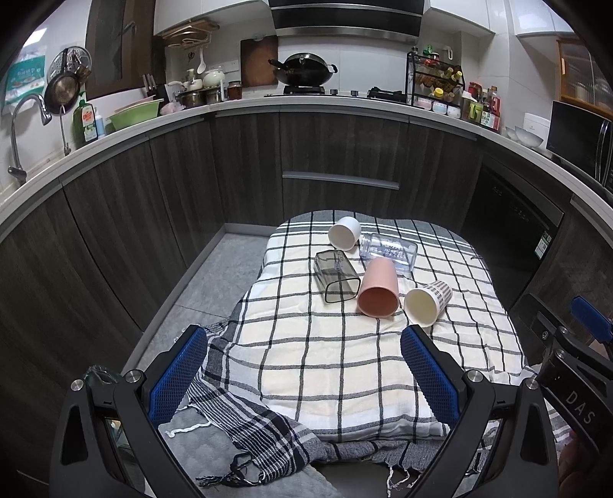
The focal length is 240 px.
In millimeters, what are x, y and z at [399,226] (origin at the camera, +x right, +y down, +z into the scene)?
(278, -98, 649)

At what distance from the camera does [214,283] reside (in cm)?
116.1

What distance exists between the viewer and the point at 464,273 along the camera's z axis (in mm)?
495

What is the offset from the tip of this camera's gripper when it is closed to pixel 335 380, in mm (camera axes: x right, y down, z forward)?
(48, 144, 187)

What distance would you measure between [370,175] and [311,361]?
3.190ft

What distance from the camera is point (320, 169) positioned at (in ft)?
3.61

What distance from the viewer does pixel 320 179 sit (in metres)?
1.13

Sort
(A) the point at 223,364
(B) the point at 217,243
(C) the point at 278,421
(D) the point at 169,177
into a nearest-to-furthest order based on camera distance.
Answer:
(C) the point at 278,421 < (A) the point at 223,364 < (D) the point at 169,177 < (B) the point at 217,243

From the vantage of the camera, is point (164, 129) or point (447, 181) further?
point (447, 181)

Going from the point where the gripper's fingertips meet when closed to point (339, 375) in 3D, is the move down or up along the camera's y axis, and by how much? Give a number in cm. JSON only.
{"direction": "down", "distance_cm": 13.8}

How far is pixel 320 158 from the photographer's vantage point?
1.06 metres

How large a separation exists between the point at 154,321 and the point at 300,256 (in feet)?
2.55

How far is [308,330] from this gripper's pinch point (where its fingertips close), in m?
0.27

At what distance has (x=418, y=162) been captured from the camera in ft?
3.15

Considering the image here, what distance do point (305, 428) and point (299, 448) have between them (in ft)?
0.10

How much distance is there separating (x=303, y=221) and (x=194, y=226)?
71.6 centimetres

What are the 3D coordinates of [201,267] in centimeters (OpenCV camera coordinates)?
(-57.9, 3.8, 125.1)

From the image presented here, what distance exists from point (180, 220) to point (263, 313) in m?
0.80

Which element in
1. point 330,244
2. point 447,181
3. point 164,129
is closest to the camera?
point 330,244

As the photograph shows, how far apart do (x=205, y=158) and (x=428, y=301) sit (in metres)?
1.17

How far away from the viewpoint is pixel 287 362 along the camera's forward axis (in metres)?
0.34

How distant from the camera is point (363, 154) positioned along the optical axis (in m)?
1.00

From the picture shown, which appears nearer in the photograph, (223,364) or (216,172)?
(223,364)

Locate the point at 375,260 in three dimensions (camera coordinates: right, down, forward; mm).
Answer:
(141, 0, 450)

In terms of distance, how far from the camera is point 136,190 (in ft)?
2.21

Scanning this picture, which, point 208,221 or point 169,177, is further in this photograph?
point 208,221

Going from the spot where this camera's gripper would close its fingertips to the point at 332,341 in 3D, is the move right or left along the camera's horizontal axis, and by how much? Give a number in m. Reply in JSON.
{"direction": "right", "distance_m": 0.048}
